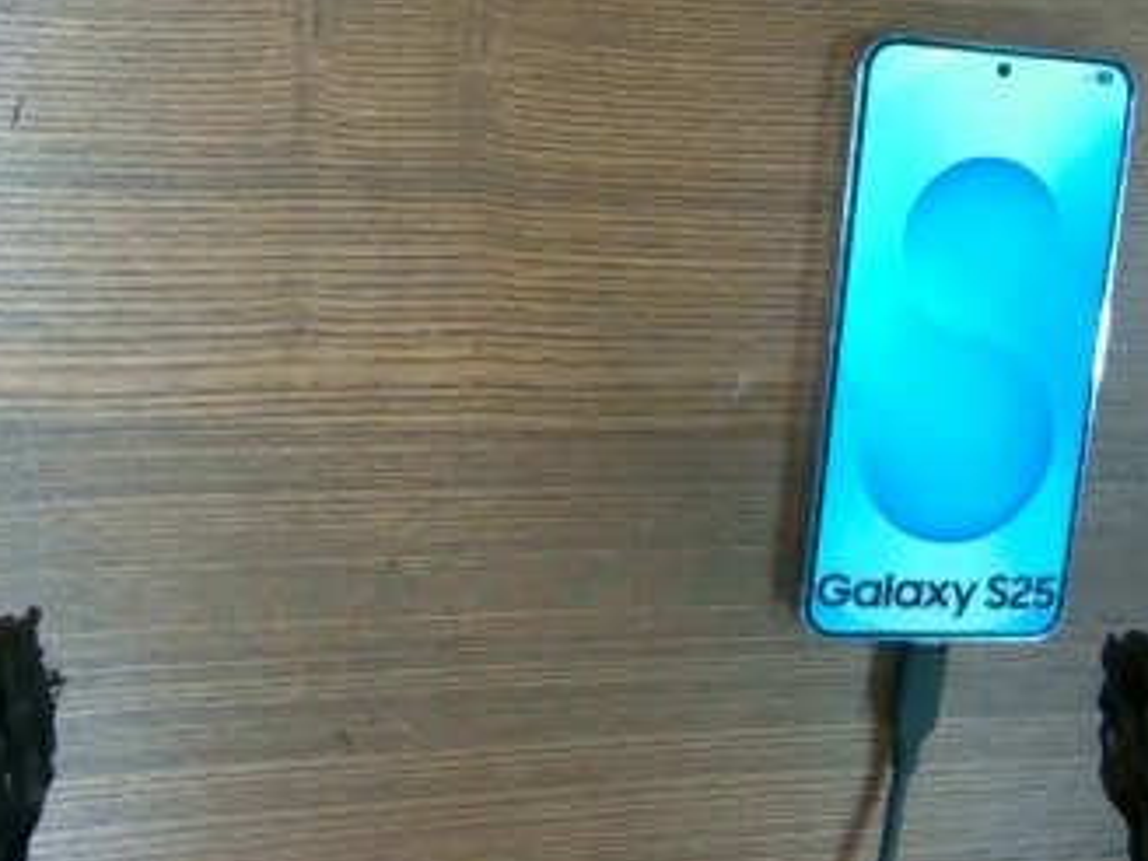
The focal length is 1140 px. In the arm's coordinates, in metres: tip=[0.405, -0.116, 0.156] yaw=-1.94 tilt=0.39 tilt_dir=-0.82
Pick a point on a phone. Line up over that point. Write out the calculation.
Phone: pixel (992, 127)
Where the gripper would land: (466, 354)
Gap right in the image ≈ 0.122 m
Gap up in the image ≈ 0.054 m
Image right, in the arm's axes = (cos(yaw), sin(yaw)) = (cos(-1.94), sin(-1.94)) = (-0.361, -0.933)
Image up, in the arm's axes = (-sin(yaw), cos(yaw)) = (0.933, -0.361)
Move = gap right × image right + gap up × image up = 0.122 × (-0.361, -0.933) + 0.054 × (0.933, -0.361) = (0.006, -0.133) m
Goal = tip + move = (0.405, -0.116) + (0.006, -0.133) = (0.411, -0.249) m
Length of the move = √(0.006² + (-0.133)²) = 0.133 m
Lined up before the move (within 0.02 m)? 0.133 ≥ 0.02, so no
